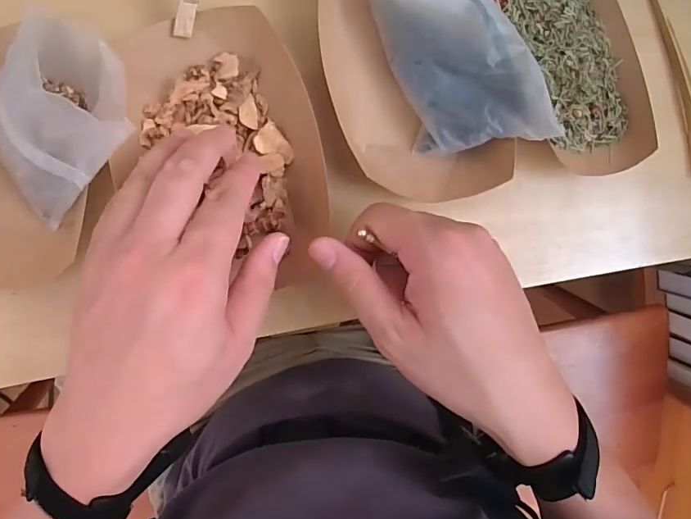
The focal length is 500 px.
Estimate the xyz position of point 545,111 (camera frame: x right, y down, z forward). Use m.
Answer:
(0.123, -0.091, 0.278)

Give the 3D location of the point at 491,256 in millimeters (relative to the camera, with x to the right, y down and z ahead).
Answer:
(72, -3, 241)

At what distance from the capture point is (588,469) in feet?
0.761

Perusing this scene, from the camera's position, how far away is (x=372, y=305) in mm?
244

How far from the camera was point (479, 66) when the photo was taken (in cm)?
28.2

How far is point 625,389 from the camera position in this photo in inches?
27.50

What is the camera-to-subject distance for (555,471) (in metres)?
0.239

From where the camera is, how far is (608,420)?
2.295 ft

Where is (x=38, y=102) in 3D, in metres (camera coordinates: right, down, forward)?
(-0.144, -0.085, 0.208)

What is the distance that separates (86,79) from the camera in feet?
0.839

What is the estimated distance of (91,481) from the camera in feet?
0.638

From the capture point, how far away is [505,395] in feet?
0.743

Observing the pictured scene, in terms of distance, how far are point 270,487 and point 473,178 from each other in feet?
0.743
